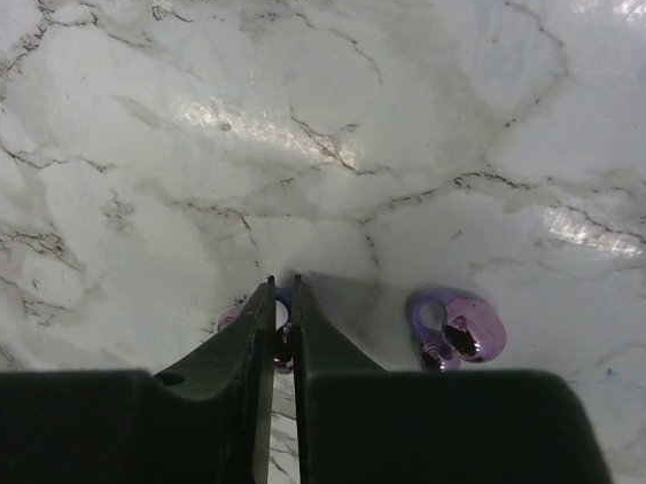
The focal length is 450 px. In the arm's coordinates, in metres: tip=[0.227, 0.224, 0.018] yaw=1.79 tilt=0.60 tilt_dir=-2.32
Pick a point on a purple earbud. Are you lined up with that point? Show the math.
Purple earbud: at (283, 346)
Spot straight below the gripper: (291, 287)
Gap right in the picture ≈ 0.002 m
Gap up in the picture ≈ -0.015 m
Picture right, in the arm's axes = (cos(yaw), sin(yaw)) = (cos(1.79), sin(1.79)) = (-0.217, 0.976)
Picture up, in the arm's axes = (-sin(yaw), cos(yaw)) = (-0.976, -0.217)
Move = gap right × picture right + gap up × picture up = 0.002 × (-0.217, 0.976) + (-0.015) × (-0.976, -0.217) = (0.014, 0.005) m
Goal = tip + move = (0.227, 0.224) + (0.014, 0.005) = (0.241, 0.229) m
Distance to move = √(0.014² + 0.005²) = 0.015 m
Lined up (within 0.02 m)? 0.015 < 0.02, so yes
